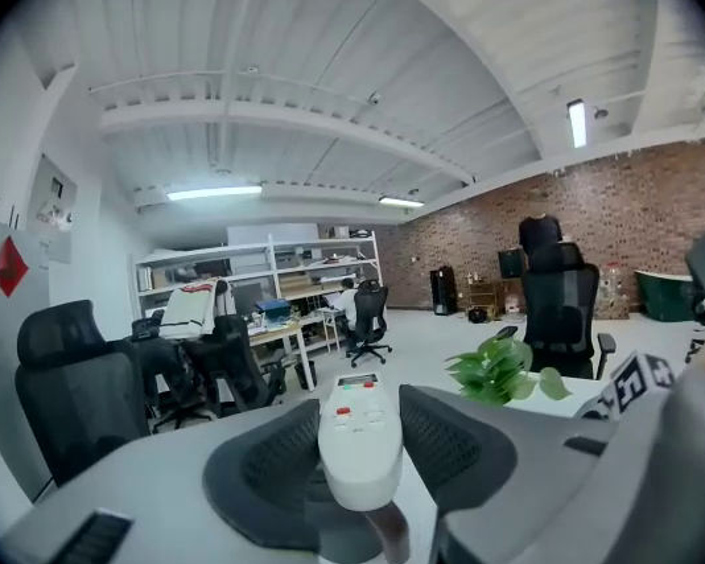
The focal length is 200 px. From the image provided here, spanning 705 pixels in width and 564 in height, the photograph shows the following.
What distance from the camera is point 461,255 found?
4.151 m

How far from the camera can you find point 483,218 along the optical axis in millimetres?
3603

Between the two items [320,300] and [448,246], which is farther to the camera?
[448,246]

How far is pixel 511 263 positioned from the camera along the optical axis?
3.084 metres

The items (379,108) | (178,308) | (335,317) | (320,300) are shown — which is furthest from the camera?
(320,300)

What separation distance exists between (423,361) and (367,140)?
281.3cm

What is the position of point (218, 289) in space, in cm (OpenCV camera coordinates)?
(-78.6, 3.9, 104.7)

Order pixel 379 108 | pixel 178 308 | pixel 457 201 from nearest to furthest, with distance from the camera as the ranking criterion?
pixel 178 308 → pixel 379 108 → pixel 457 201

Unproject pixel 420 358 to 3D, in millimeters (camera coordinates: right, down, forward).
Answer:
(893, 1005, 2422)

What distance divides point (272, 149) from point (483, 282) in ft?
14.180

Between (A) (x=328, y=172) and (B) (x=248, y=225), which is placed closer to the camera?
(A) (x=328, y=172)

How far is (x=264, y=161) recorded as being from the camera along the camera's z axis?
238.5 cm

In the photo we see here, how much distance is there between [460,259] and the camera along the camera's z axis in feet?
13.783

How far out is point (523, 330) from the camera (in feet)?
7.936

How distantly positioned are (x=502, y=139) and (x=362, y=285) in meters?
3.178

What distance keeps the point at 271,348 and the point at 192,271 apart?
2220 mm

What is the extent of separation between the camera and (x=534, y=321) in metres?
1.015

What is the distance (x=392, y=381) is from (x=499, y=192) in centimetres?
400.2

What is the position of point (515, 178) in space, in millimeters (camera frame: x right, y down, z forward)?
(3038, -1988, 2890)

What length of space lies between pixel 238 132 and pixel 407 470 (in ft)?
9.270

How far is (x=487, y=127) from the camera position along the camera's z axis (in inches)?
81.14

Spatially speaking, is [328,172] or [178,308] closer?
[178,308]

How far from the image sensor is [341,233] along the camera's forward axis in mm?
3440
